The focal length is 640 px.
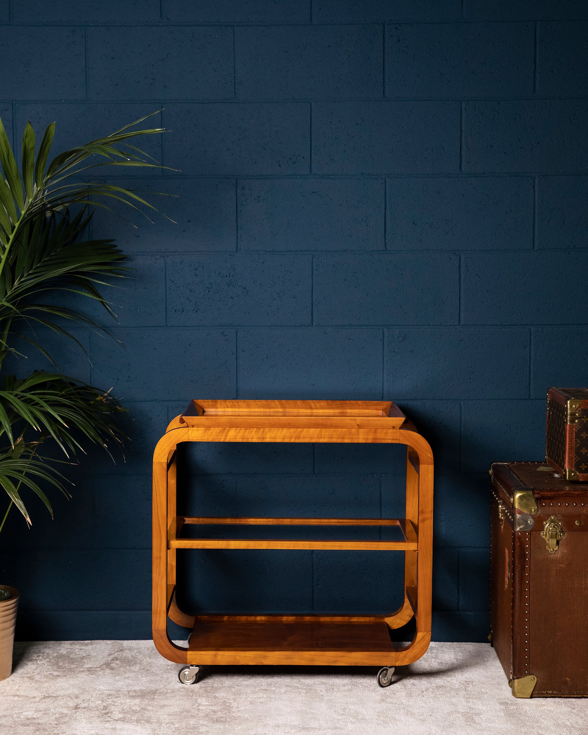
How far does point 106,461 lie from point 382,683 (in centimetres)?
132

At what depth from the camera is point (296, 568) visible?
8.49 feet

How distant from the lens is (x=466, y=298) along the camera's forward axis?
252 centimetres

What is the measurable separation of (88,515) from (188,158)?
1.47 meters

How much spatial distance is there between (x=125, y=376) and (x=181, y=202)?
72cm

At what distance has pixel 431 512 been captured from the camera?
210 centimetres

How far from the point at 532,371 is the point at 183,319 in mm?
1393

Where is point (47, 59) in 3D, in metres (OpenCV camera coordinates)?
(-0.94, -1.18, 2.46)

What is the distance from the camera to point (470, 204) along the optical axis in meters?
2.49

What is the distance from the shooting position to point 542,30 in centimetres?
243

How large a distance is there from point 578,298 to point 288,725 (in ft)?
6.10

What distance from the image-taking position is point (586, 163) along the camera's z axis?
246cm

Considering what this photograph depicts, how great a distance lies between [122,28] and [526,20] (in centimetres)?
153

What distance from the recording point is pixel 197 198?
2.50 m

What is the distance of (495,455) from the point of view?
8.41 ft

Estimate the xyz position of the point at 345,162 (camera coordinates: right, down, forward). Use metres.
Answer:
(0.20, -0.79, 2.48)

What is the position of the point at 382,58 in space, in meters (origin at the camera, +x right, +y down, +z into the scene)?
(0.34, -1.18, 2.44)

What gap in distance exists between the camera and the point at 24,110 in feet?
8.13
